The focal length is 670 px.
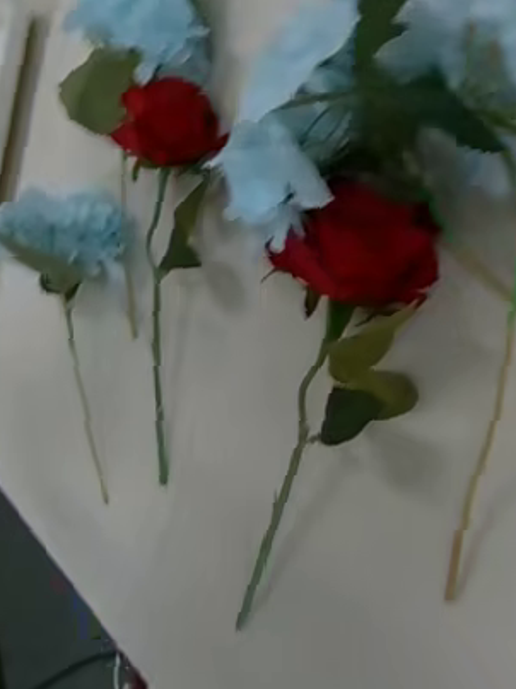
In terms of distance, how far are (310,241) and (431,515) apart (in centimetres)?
16.0

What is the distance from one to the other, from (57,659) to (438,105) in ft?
7.77

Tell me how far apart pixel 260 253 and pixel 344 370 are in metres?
0.14

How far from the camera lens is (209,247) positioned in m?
0.52

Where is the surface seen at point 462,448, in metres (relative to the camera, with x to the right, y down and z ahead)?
(0.106, 0.054, 0.349)

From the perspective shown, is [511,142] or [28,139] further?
[28,139]

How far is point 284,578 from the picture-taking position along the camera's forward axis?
17.45 inches

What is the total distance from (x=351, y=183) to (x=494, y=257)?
0.271 ft

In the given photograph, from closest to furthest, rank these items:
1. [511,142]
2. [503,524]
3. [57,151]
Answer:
[511,142]
[503,524]
[57,151]

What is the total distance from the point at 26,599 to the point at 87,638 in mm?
441

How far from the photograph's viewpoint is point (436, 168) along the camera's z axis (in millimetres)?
364

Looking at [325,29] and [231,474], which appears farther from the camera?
[231,474]

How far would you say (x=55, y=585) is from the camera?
2271 millimetres

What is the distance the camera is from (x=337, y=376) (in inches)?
14.30

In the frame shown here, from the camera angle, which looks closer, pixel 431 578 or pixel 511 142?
pixel 511 142

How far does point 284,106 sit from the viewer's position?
0.30m

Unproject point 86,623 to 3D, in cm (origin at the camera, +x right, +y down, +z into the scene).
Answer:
(-52.6, 85.5, 211.5)

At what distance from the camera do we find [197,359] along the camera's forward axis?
20.55 inches

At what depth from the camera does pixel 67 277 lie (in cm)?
56.5

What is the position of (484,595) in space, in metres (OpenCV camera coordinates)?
(0.114, 0.126, 0.338)

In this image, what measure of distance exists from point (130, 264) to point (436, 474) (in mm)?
348

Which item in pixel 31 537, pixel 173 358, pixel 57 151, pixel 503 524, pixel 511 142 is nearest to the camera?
pixel 511 142

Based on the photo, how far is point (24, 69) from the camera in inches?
31.62
